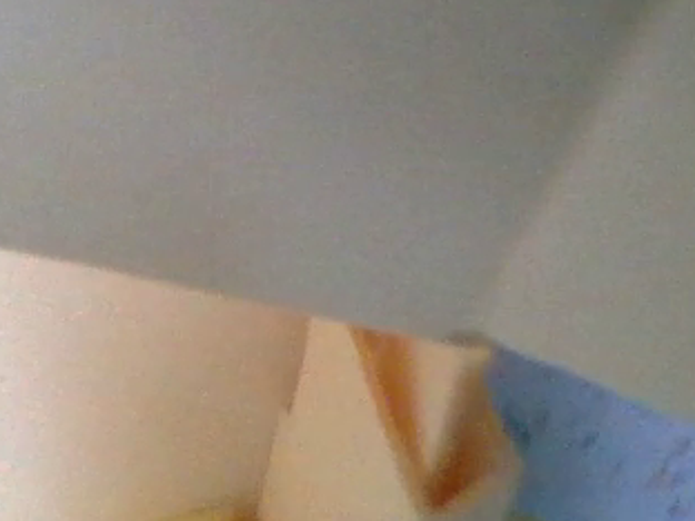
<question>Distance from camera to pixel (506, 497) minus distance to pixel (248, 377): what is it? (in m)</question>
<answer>approximately -0.038 m</answer>
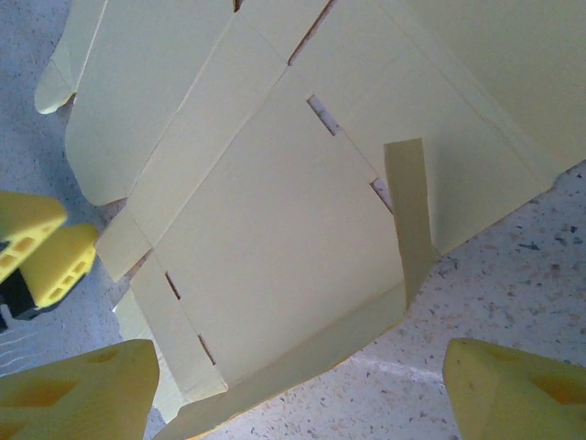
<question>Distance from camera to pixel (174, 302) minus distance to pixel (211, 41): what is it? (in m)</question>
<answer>approximately 0.049 m</answer>
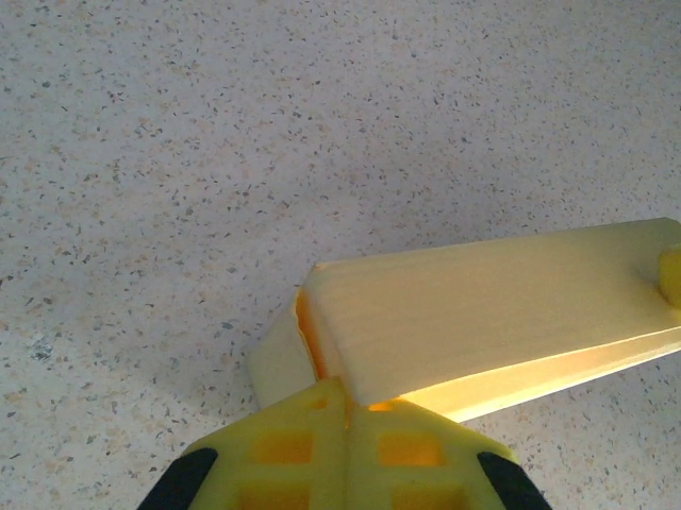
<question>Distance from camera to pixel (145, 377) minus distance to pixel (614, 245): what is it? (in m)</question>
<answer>approximately 0.037 m</answer>
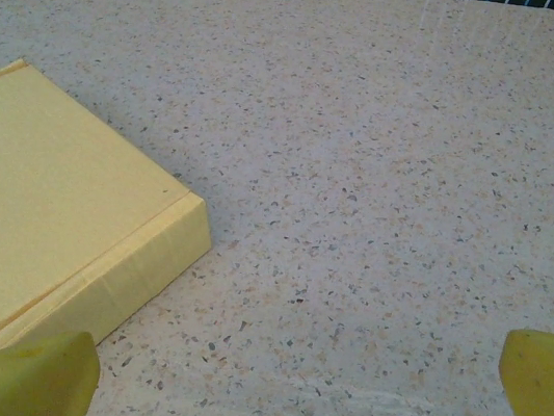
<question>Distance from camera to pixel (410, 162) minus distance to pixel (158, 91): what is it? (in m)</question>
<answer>approximately -0.040 m</answer>
